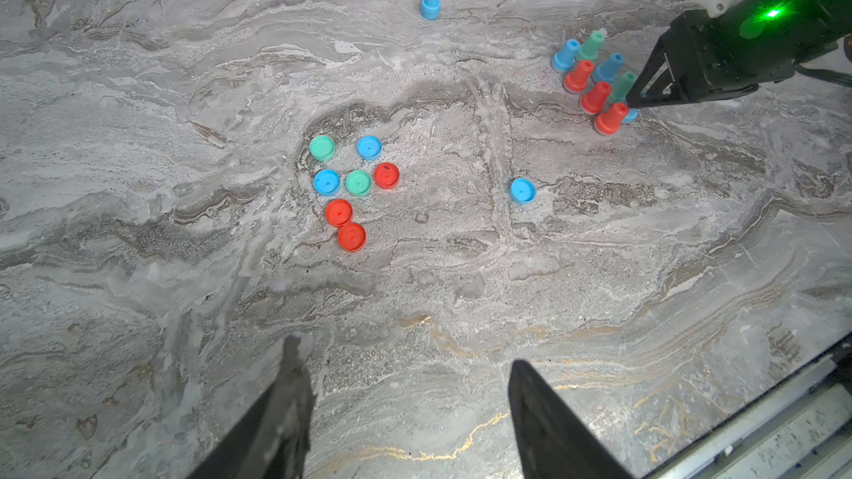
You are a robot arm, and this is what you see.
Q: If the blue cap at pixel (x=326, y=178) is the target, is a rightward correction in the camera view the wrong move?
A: yes
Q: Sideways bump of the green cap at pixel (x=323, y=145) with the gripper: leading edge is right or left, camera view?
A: left
